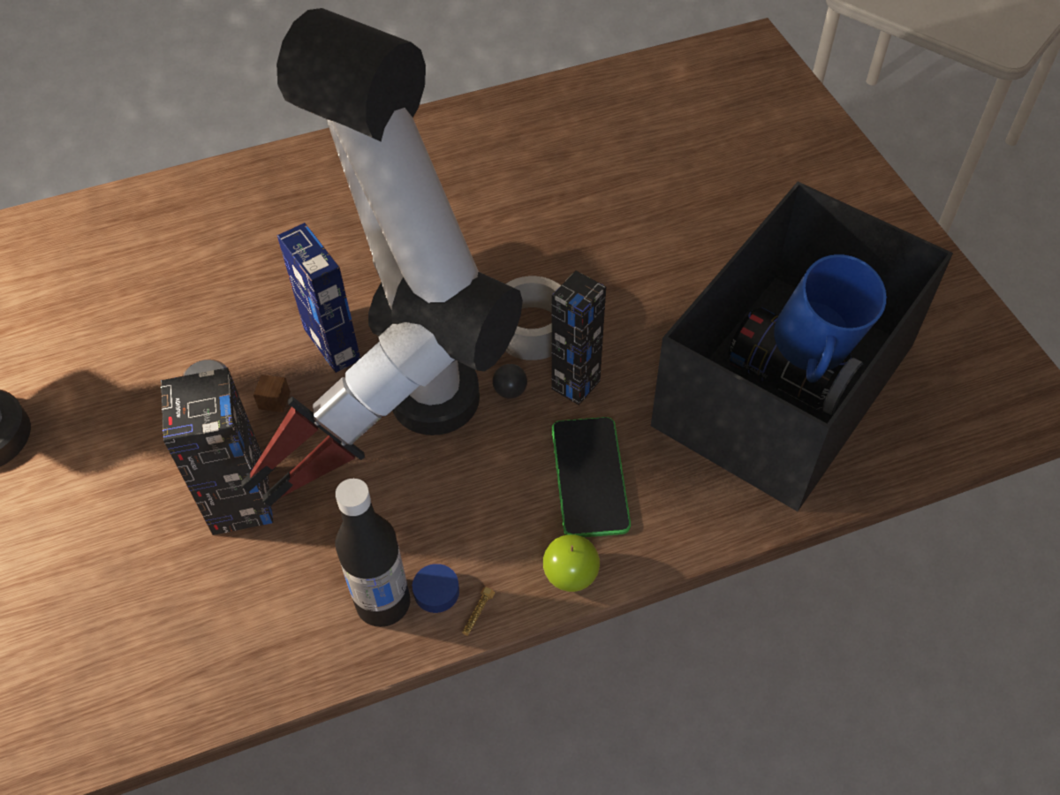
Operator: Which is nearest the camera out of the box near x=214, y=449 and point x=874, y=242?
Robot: the box near x=214, y=449
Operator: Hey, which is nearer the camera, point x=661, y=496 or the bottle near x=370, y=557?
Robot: the bottle near x=370, y=557
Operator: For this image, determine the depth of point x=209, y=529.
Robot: 1.23 meters
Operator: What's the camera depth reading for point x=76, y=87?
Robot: 2.85 meters
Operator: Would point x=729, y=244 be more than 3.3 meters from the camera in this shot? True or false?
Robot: false
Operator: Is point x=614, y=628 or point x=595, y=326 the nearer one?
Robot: point x=595, y=326
